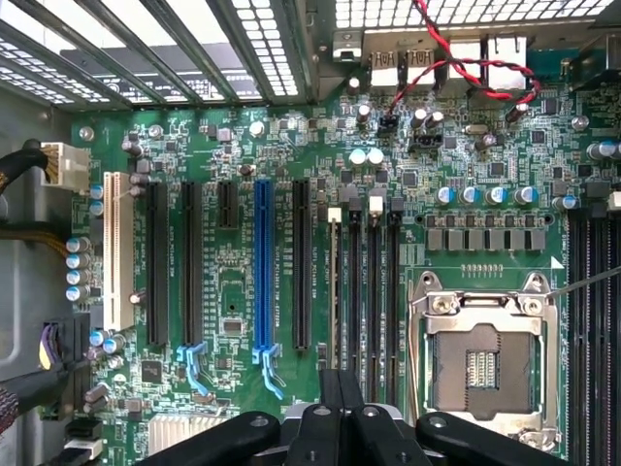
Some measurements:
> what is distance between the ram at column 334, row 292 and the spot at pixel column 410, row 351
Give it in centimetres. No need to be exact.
Looks like 5 cm.
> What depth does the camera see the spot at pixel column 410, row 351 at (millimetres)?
The spot at pixel column 410, row 351 sits about 203 mm away.
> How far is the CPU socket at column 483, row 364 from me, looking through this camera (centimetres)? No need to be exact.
Around 20 cm.
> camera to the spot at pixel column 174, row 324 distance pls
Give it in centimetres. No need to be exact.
It's roughly 22 cm from the lens.
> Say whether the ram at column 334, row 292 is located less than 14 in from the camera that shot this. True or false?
true
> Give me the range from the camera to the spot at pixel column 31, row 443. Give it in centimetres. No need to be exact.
Somewhere near 21 cm.
